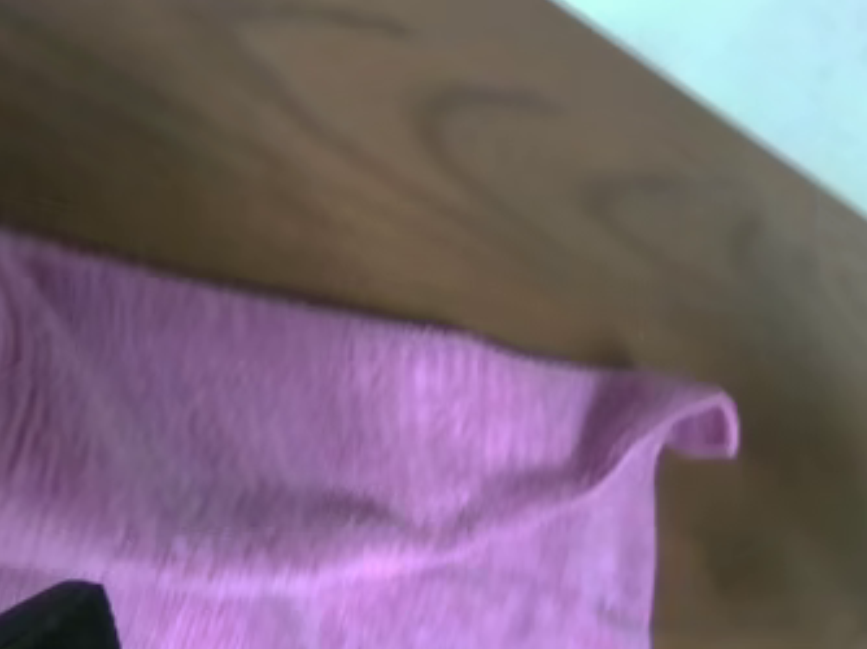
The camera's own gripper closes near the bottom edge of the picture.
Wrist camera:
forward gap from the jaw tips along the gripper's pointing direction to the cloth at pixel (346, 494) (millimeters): 137
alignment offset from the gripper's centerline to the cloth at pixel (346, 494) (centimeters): left 4.4 / down 8.4
